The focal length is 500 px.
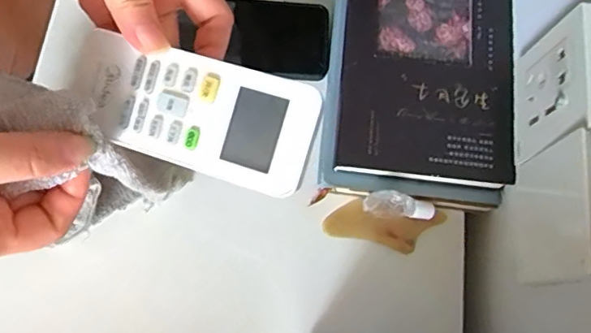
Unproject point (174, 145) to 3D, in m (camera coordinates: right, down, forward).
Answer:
(-0.059, -0.010, 0.248)

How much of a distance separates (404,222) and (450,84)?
11.8 cm

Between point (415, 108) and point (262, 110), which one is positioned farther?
point (415, 108)

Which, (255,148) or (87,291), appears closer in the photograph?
(255,148)

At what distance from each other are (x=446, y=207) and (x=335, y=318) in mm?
127

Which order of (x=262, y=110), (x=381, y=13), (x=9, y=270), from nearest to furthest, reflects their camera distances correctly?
(x=262, y=110)
(x=9, y=270)
(x=381, y=13)

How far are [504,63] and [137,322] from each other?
1.179ft

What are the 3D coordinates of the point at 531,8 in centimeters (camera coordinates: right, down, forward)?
(22.8, -15.3, 48.7)

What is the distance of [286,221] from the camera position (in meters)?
0.41

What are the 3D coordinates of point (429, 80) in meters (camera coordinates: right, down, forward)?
(0.109, -0.070, 0.409)

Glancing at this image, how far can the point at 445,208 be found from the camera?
41.2 centimetres

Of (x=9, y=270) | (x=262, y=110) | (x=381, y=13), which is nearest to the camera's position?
(x=262, y=110)

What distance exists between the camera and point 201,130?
24.4 cm

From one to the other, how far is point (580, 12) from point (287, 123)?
213mm

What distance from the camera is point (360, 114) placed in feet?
1.31

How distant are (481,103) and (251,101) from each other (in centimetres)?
24.0

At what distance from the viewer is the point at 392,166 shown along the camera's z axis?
389 millimetres

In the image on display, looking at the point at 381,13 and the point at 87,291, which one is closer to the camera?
the point at 87,291

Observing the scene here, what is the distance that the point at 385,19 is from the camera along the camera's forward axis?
426 mm

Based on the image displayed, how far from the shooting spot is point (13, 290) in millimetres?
375

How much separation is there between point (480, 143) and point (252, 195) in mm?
186

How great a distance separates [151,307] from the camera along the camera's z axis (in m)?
0.39

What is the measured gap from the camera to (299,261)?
39.8cm
